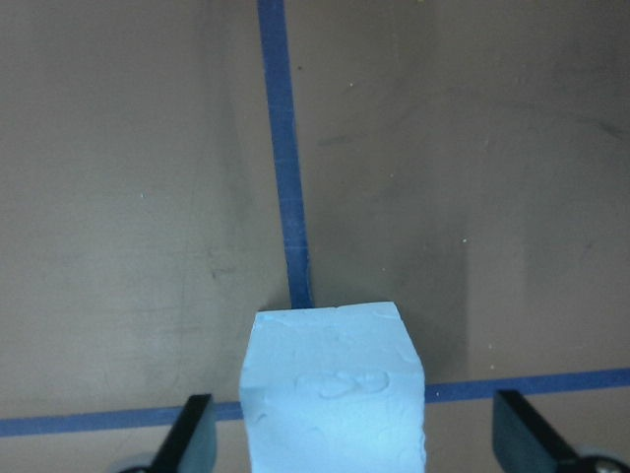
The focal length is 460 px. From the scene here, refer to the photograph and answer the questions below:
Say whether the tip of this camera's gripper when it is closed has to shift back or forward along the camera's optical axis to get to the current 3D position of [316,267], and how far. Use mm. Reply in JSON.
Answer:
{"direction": "forward", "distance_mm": 37}

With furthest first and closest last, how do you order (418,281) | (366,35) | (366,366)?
(418,281) > (366,35) > (366,366)

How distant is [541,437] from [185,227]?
0.15 meters

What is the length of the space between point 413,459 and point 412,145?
115mm

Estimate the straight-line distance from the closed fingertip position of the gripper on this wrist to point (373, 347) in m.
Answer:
0.02

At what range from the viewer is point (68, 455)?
22.2 centimetres

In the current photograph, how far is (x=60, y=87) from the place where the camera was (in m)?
0.18

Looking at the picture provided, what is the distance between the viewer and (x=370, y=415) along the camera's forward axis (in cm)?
14.8

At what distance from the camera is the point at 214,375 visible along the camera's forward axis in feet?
0.69

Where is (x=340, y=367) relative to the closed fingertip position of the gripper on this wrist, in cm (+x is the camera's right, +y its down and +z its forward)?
(-0.4, -1.4, -0.8)

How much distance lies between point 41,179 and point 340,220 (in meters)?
0.12

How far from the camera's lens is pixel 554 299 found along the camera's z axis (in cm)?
20.1

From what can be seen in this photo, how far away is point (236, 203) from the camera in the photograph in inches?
7.45

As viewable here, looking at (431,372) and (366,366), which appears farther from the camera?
(431,372)

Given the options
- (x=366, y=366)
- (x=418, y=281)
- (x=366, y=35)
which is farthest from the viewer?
(x=418, y=281)

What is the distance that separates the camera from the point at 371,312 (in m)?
0.19

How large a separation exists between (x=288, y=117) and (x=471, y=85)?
7.2 cm

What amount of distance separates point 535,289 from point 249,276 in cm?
12.4

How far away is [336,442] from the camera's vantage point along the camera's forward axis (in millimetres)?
151

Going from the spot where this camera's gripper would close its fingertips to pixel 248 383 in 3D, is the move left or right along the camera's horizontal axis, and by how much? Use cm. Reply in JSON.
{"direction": "left", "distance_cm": 3.4}

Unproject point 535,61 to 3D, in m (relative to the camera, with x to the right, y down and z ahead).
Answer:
(0.084, -0.067, 0.175)

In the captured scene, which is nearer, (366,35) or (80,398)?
(366,35)

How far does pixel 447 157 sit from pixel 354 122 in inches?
1.57

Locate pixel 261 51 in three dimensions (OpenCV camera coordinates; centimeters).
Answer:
(-2.1, -7.0, 17.4)

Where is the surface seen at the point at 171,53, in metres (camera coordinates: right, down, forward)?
(-0.055, -0.069, 0.174)

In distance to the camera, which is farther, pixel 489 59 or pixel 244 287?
pixel 244 287

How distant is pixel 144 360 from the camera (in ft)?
0.68
